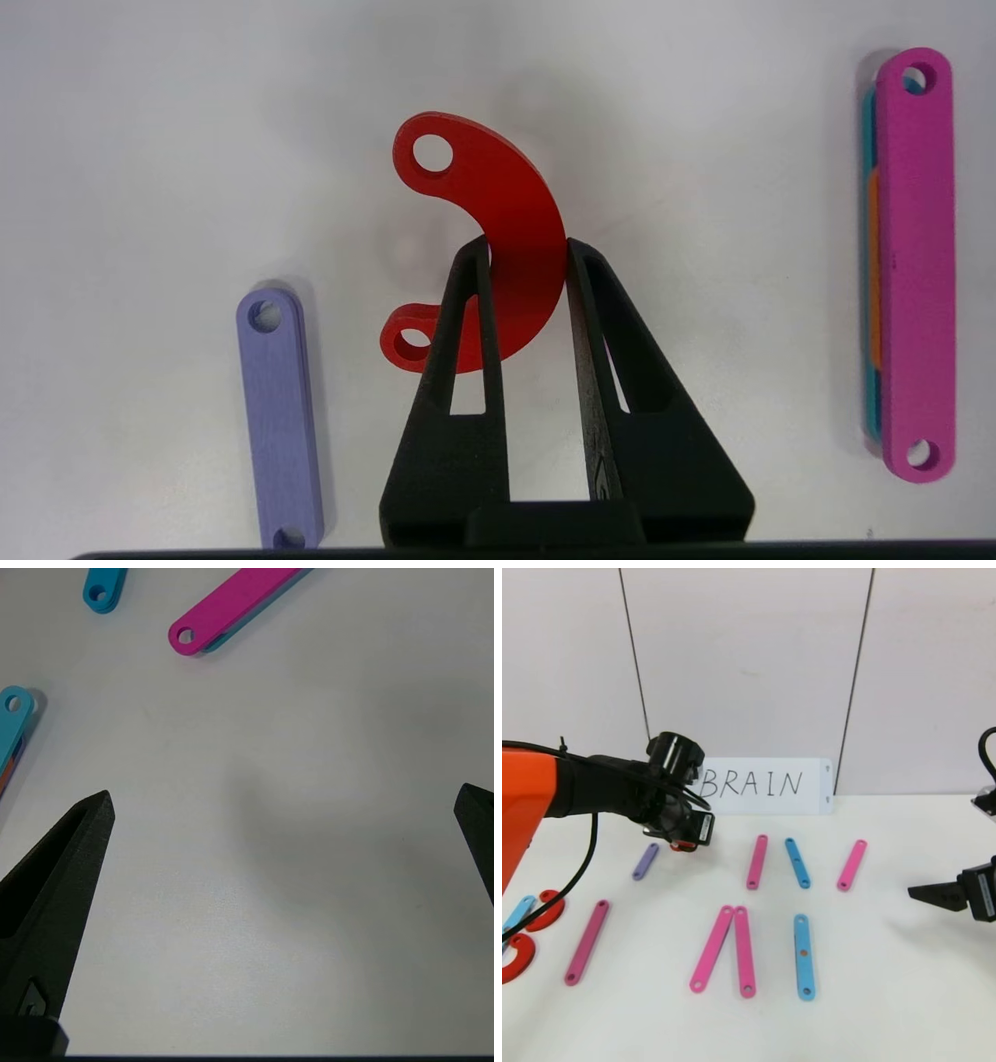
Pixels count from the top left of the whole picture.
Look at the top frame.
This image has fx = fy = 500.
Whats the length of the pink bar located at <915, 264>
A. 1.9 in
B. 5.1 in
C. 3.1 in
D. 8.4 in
B

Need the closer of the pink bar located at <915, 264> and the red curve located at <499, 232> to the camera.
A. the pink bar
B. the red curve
B

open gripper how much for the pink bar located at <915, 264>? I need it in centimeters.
2.2 cm.

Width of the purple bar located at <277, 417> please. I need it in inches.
0.8 in.

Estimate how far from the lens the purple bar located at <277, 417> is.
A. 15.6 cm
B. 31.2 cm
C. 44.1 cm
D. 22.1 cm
A

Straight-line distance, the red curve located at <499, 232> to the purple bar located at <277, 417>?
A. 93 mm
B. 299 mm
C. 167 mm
A

